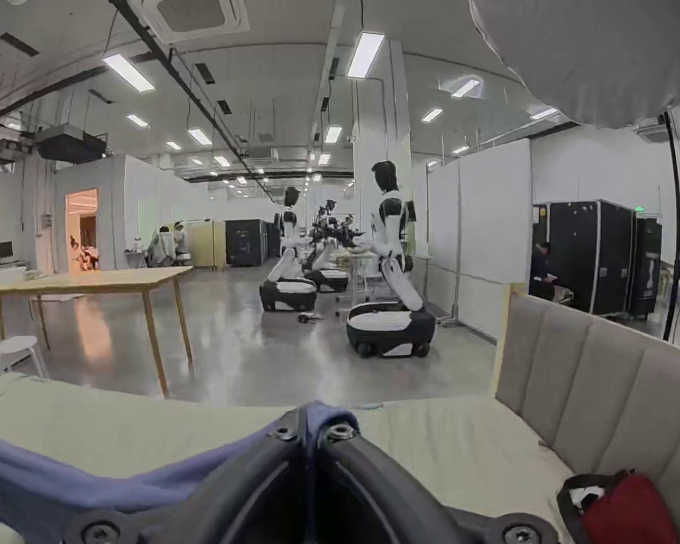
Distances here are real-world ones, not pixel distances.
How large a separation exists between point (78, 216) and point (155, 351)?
6.854m

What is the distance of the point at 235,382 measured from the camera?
191.3 centimetres

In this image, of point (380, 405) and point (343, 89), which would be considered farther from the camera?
point (343, 89)

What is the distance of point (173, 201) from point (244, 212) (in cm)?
205.3

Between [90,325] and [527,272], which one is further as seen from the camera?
[90,325]

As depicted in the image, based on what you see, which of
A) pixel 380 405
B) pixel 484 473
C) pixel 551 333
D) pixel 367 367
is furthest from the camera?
pixel 367 367

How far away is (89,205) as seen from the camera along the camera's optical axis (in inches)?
216.56

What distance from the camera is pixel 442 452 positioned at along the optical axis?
617 mm

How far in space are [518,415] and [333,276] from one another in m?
4.088

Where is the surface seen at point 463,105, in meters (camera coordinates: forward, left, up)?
(7.218, -3.541, 4.658)

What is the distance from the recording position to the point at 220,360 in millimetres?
2264

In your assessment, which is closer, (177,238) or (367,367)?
(367,367)

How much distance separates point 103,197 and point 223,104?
4.392m

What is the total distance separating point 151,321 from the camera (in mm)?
1554

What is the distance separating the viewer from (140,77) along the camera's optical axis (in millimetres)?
3101

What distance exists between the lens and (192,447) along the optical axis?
599 mm

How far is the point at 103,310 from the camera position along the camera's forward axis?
3757 mm

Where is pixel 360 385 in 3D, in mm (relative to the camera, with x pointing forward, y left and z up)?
(1898, -147, -752)

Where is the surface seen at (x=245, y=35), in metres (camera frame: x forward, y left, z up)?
(4.658, 1.784, 4.848)

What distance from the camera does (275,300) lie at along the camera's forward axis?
3.570m

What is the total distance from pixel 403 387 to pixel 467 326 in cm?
149.7

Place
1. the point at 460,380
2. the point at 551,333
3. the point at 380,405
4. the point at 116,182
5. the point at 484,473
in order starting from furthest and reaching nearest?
the point at 116,182, the point at 460,380, the point at 380,405, the point at 551,333, the point at 484,473

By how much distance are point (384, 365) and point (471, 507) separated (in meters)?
1.790
